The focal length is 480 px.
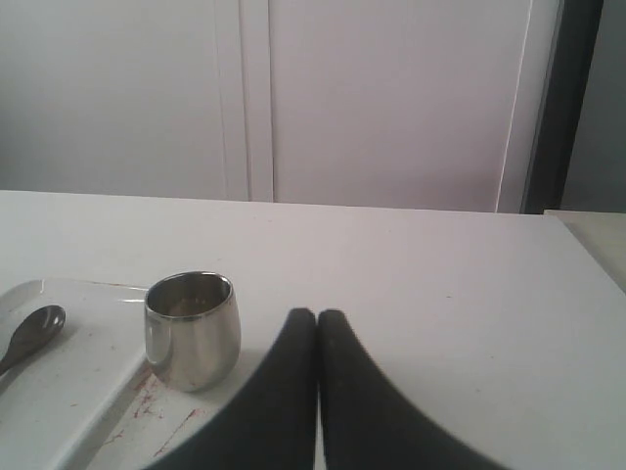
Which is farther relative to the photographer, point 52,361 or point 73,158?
point 73,158

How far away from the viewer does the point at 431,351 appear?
17.46 inches

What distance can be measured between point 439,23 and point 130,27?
1.928 feet

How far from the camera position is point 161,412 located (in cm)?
36.3

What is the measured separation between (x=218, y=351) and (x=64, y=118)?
868 mm

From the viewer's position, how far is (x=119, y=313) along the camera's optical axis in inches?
18.74

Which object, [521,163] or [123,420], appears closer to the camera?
[123,420]

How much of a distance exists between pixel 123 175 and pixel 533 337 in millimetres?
897

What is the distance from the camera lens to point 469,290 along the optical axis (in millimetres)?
536

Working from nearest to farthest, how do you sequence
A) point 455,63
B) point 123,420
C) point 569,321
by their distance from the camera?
1. point 123,420
2. point 569,321
3. point 455,63

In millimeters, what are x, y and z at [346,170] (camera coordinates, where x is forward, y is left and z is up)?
(1011, -75, 86)

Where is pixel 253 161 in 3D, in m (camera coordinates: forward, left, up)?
(1.011, 0.120, 0.106)

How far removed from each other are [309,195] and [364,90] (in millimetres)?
248

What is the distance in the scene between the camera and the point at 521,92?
0.91 meters

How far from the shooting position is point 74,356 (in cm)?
41.8

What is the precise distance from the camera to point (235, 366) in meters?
0.41

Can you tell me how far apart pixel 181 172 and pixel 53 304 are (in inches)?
23.02

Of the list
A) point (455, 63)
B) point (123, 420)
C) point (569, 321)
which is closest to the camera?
point (123, 420)

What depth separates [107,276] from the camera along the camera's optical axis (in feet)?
1.77

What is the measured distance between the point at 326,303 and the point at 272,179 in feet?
1.81

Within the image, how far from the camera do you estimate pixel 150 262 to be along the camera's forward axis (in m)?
0.57

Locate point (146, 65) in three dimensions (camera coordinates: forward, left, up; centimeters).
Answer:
(96.6, 32.8, 29.1)

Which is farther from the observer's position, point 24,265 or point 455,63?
point 455,63
